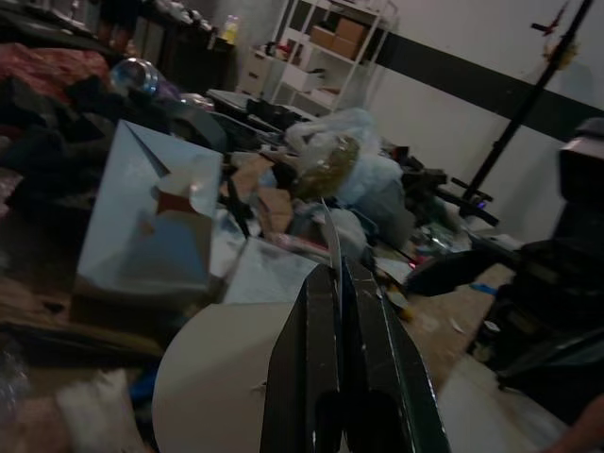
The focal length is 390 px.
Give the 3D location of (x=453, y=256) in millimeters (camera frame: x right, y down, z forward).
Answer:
(97, 21, 253)

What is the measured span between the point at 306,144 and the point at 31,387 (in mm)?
358

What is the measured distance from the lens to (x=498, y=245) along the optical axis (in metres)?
0.256

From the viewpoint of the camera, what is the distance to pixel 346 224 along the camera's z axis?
0.360 metres

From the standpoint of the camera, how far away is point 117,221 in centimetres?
21.9

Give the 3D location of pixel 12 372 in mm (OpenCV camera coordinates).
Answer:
(-133, 67, 172)

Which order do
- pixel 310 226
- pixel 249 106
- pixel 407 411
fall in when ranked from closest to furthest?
pixel 407 411, pixel 310 226, pixel 249 106

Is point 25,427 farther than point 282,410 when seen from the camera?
Yes

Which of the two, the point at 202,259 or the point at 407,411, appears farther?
the point at 202,259

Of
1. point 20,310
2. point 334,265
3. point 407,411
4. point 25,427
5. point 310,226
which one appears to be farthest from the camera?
point 310,226

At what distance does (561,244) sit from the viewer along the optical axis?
0.239 metres

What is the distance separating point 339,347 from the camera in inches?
2.87

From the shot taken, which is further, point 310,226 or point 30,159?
point 310,226

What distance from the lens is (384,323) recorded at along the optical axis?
78mm

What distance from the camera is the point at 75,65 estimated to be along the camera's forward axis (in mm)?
387

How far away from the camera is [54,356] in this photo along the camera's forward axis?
0.188 metres

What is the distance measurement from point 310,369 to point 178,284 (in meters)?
0.175

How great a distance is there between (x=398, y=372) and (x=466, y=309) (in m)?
0.420

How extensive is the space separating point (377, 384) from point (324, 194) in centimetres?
40.1

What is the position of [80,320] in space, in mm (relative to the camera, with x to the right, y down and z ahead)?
(-120, 51, 202)

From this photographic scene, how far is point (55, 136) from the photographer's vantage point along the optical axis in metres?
0.247

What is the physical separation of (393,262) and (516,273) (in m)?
0.219

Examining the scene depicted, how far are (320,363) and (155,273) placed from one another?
0.176m
